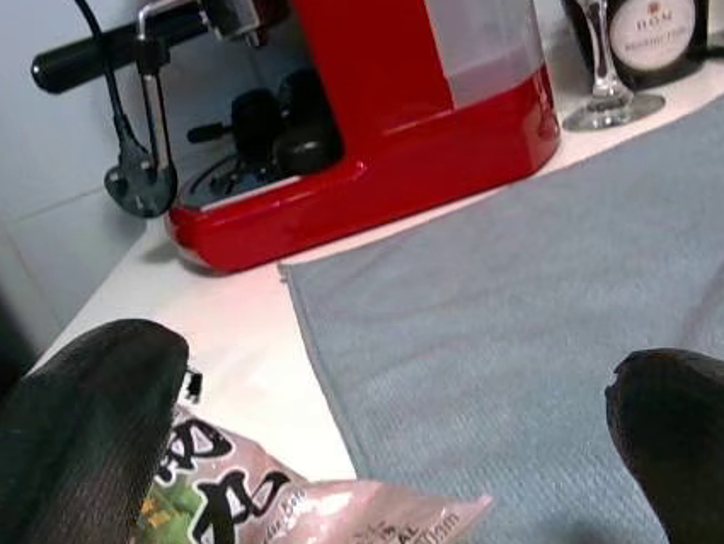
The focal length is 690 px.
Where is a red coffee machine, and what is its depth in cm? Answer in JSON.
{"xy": [421, 108], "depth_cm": 38.7}
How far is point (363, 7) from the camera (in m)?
0.37
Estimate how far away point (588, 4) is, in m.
0.43
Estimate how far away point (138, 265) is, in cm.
52.4
